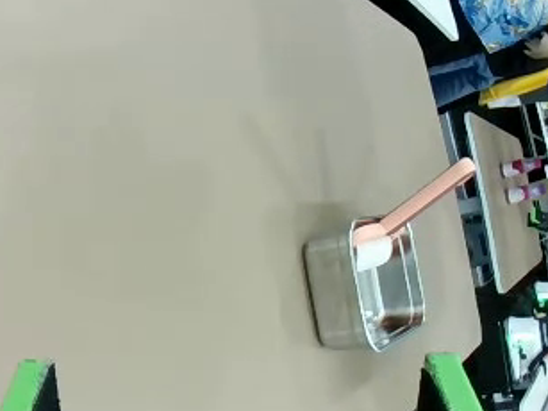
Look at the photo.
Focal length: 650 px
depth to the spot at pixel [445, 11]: 159.2cm
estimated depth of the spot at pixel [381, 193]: 82.9cm
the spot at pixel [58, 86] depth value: 38.2cm
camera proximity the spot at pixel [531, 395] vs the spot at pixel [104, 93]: The spot at pixel [104, 93]
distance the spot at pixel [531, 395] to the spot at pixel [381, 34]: 163.3cm
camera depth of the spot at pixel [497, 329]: 197.1cm
